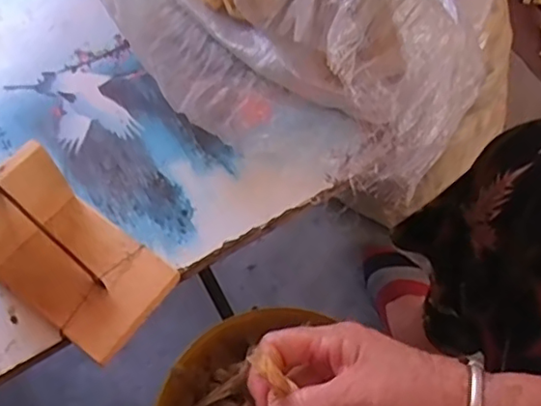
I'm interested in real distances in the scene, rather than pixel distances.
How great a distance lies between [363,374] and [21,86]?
349 millimetres

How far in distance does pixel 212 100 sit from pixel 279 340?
0.184 m

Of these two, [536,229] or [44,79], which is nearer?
[536,229]

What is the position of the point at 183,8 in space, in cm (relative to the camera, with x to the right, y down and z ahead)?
(-7.4, -16.5, 50.9)

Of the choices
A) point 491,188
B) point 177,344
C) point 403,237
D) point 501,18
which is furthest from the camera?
point 177,344

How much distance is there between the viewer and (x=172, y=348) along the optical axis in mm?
875

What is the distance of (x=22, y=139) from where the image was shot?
1.481ft

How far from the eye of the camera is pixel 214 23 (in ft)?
1.629

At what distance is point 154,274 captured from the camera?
382 mm

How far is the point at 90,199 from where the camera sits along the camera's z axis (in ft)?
1.391

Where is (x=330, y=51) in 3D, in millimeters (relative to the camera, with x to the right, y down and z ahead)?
(37, -93, 371)

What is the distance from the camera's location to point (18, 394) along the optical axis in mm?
792

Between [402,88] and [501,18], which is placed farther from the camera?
[501,18]

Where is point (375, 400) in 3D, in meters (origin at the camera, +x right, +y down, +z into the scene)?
(0.053, 0.100, 0.305)

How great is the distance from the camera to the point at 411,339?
2.479 ft

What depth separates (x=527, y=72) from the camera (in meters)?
1.058

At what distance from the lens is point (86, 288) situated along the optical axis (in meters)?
0.377

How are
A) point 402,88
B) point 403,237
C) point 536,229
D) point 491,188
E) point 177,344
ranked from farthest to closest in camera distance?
point 177,344 > point 403,237 > point 491,188 > point 536,229 > point 402,88

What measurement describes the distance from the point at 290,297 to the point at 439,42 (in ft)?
1.907

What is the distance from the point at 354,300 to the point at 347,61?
58.3cm

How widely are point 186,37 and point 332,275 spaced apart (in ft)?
1.698

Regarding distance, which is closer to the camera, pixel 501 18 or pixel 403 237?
pixel 501 18

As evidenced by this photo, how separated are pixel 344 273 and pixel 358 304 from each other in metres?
0.051
